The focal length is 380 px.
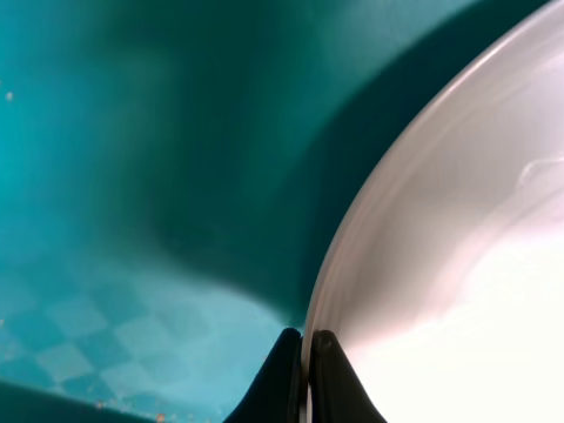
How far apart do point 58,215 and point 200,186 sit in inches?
1.34

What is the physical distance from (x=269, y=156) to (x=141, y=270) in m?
0.044

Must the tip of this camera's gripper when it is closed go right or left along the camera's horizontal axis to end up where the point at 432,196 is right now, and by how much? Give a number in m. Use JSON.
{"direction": "right", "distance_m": 0.031}

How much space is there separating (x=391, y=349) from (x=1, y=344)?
0.350ft

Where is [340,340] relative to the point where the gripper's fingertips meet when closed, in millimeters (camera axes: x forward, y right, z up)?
(7, 10, -1)

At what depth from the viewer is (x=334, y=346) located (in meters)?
0.081

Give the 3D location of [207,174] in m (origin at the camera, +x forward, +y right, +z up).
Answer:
(0.087, -0.017, 0.008)

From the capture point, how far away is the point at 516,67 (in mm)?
78

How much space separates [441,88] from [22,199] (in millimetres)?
96

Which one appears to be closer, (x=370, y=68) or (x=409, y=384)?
(x=370, y=68)

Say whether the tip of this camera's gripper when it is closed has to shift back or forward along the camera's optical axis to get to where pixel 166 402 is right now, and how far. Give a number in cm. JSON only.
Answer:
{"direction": "forward", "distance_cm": 2.2}

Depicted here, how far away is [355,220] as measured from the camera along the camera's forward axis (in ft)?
0.295

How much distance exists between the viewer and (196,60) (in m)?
0.077

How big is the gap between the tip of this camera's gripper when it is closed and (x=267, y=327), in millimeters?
13

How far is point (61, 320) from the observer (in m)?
0.104

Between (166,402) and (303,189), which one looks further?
(166,402)

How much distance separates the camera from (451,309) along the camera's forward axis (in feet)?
0.331

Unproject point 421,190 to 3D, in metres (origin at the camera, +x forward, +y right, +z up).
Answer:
(0.089, 0.033, 0.005)

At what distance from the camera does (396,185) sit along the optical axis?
0.287ft

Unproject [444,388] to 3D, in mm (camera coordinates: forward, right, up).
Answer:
(110, 48, -53)

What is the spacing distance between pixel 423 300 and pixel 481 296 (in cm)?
1.6

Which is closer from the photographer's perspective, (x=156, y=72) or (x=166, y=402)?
(x=156, y=72)

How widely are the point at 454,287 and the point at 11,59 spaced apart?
0.368ft

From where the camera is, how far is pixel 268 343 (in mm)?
107

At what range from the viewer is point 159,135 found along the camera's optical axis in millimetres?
83
